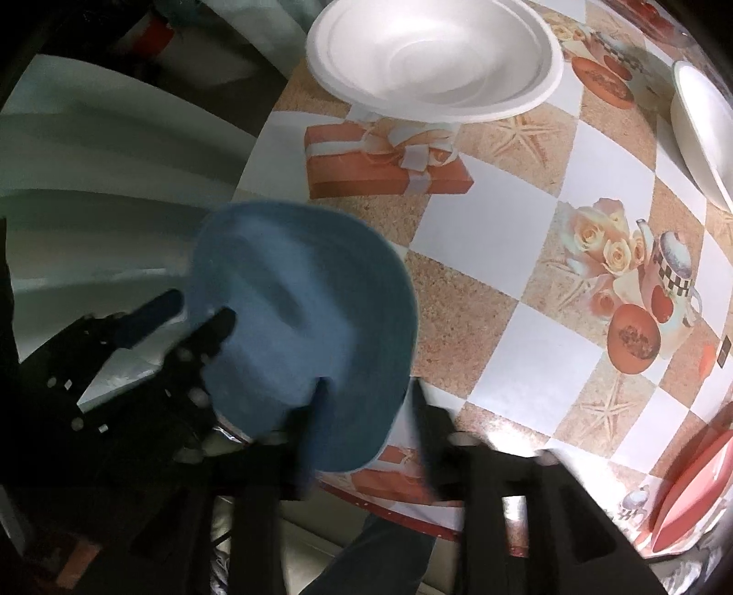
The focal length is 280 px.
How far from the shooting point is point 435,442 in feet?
0.23

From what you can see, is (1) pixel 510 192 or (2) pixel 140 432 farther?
(1) pixel 510 192

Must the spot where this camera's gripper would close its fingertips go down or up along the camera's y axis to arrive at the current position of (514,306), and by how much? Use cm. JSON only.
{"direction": "up", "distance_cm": 3.7}

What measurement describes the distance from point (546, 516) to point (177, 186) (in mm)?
585

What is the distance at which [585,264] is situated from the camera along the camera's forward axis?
4.79 inches

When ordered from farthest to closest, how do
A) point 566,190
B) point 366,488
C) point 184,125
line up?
point 184,125 → point 366,488 → point 566,190

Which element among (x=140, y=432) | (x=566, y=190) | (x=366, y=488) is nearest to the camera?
(x=140, y=432)

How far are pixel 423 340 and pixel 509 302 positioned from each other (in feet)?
0.17

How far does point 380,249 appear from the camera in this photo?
0.362ft

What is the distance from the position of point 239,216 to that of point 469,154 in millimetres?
123

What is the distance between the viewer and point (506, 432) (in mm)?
144

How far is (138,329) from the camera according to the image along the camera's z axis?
123 mm

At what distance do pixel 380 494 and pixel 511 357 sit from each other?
133 millimetres

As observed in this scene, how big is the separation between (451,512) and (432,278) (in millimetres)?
170

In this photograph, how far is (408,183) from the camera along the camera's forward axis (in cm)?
13.8

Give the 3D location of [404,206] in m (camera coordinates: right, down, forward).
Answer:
(0.019, -0.053, 0.141)

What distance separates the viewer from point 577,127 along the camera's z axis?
109 mm

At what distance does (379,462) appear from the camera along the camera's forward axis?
16.9cm

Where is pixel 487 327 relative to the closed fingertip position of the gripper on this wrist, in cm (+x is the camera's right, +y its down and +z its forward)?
(6.1, -2.6, 1.1)

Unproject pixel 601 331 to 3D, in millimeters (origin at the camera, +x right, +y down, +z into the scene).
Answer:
(135, 14, 123)

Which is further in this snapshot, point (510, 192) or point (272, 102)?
point (272, 102)

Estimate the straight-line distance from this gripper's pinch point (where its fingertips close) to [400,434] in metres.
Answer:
0.06

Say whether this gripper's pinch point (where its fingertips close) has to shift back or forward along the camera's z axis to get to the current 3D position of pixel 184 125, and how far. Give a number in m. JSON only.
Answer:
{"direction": "forward", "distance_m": 0.194}

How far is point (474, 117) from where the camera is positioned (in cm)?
10.3

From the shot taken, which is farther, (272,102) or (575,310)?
(272,102)

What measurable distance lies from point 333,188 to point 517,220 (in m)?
0.10

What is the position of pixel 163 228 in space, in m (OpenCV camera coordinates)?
(-0.404, -0.156, 0.433)
